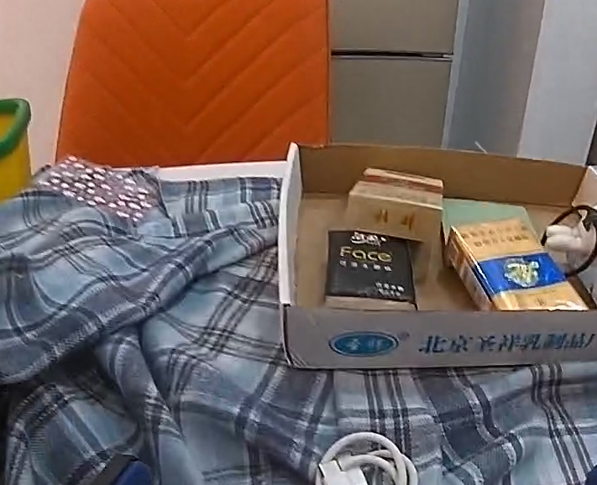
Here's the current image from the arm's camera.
(1) Is the camera more than 300 millimeters away from the spot at pixel 70,473? Answer yes or no.
Solution: No.
(2) Which is farther out, the spot at pixel 117,195 or the spot at pixel 351,130? Use a full sentence.
Solution: Comparing how far the spot at pixel 117,195 and the spot at pixel 351,130 are from the camera, the farther is the spot at pixel 351,130.
(3) What's the range from the camera to the spot at pixel 142,418? (Unit: millimeters) No need to be exact. Use a full sentence.
Solution: Seen from the camera, the spot at pixel 142,418 lies at a depth of 197 millimeters.
(4) For the spot at pixel 536,142 and the spot at pixel 100,180, which is farther from the camera? Use a full sentence.
Solution: Out of the spot at pixel 536,142 and the spot at pixel 100,180, the one further from the camera is the spot at pixel 536,142.
(5) What distance separates the spot at pixel 313,423 from the camera? (Unit: millimeters) No need to be exact. Use a full sentence.
Solution: The camera is separated from the spot at pixel 313,423 by 217 millimeters.
